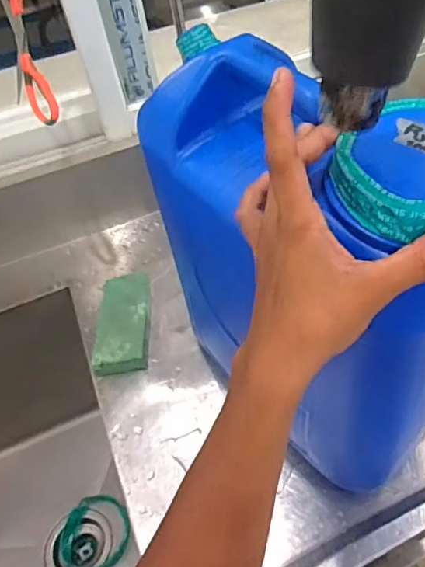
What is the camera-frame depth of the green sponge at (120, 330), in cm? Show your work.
Opposite edges: (125, 274), (119, 374)
Physical span across the view ~ 14.1 cm
Apparent span = sqrt((125 - 119)**2 + (374 - 274)**2) = 100 px
Focal length ~ 520 px
Depth = focal length * physical span / apparent span = 520 * 14.1 / 100 = 73.3 cm
